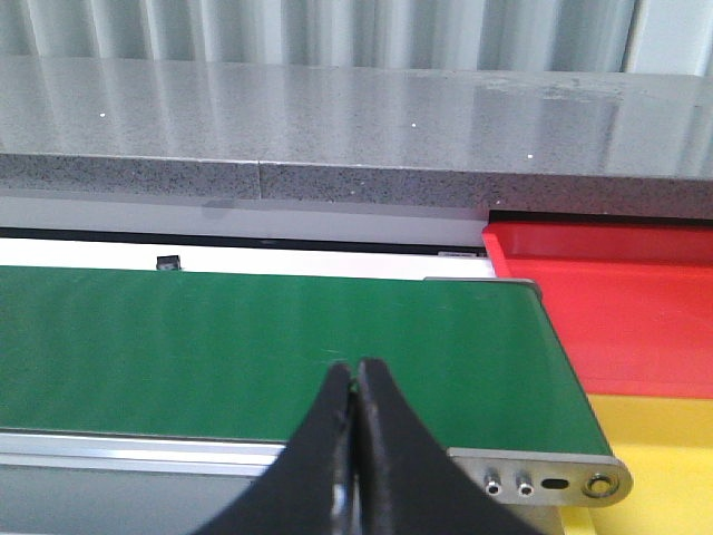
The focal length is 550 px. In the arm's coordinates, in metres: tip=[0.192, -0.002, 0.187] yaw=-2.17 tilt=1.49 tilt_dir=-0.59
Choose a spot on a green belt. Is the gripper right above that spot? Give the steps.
Green belt: pixel (267, 334)
Where the gripper would land: below the image
Offset right in the image ≈ -0.058 m
Offset up in the image ≈ 0.177 m
Image right, in the arm's axes = (cos(yaw), sin(yaw)) = (cos(-2.17), sin(-2.17)) = (-0.564, -0.826)
Image up, in the arm's axes = (-sin(yaw), cos(yaw)) = (0.826, -0.564)
Move = offset right × image right + offset up × image up = -0.058 × (-0.564, -0.826) + 0.177 × (0.826, -0.564) = (0.179, -0.052) m
Goal = tip + move = (0.192, -0.002) + (0.179, -0.052) = (0.371, -0.054) m
Length of the move = √(0.179² + (-0.052)²) = 0.186 m
Lined up (within 0.02 m)? 0.186 ≥ 0.02, so no
